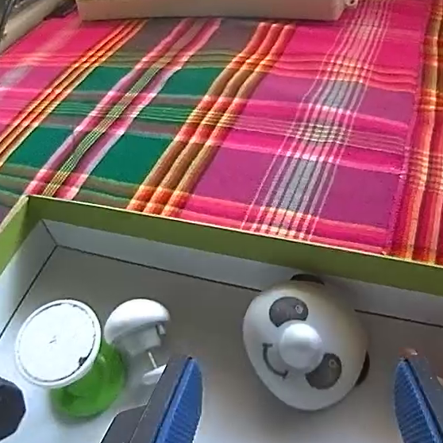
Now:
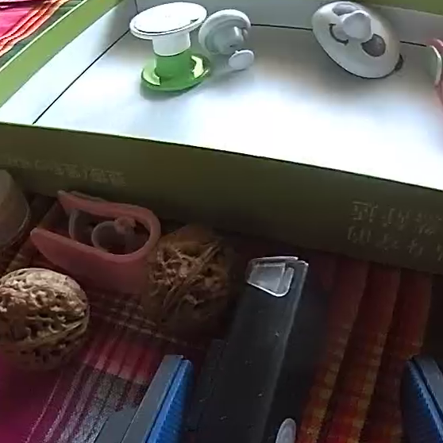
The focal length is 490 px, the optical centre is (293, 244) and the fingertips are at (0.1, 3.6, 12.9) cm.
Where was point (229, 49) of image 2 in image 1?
[144, 355]
